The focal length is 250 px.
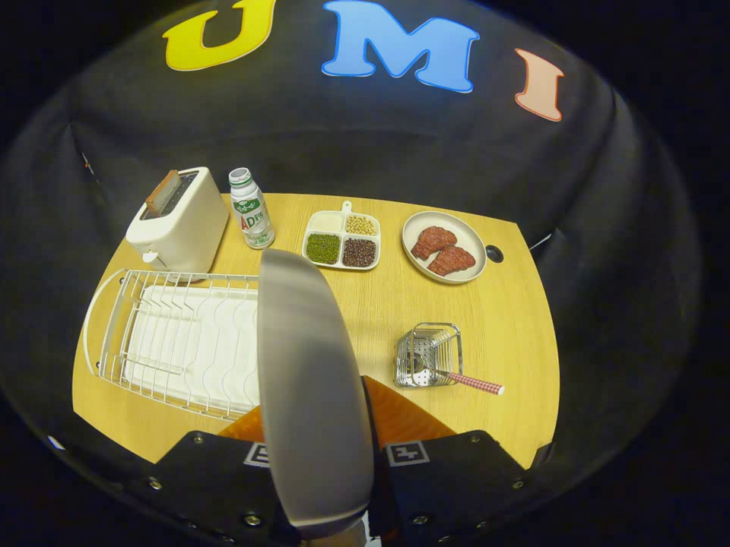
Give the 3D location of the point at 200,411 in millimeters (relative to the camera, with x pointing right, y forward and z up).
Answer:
(-271, 287, -266)

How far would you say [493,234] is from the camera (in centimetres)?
61.6

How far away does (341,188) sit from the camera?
0.663 meters

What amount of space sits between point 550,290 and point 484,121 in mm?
749

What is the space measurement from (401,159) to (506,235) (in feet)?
1.225

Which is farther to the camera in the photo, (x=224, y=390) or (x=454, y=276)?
(x=454, y=276)

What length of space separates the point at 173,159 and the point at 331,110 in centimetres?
45.4

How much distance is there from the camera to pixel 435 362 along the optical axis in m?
0.381

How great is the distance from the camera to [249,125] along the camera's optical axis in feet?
1.453

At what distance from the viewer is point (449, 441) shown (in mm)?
65

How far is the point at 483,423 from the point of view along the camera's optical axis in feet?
1.102

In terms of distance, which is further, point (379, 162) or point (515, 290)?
point (379, 162)

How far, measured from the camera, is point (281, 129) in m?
0.472

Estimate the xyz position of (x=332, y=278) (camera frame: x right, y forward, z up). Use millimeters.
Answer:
(-61, 470, -11)

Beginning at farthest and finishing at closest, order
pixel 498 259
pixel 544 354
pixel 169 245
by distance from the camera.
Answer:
pixel 498 259 → pixel 544 354 → pixel 169 245

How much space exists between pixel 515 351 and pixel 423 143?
58.8cm

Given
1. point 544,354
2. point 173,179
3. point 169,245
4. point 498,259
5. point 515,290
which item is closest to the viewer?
point 169,245

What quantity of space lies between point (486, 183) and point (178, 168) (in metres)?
0.897

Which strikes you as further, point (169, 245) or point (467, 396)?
point (467, 396)

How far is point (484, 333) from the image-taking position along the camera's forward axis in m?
0.442

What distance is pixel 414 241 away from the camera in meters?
0.538

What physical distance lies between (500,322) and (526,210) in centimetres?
53.1

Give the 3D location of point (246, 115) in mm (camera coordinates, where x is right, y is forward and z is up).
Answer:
(-258, 415, 427)
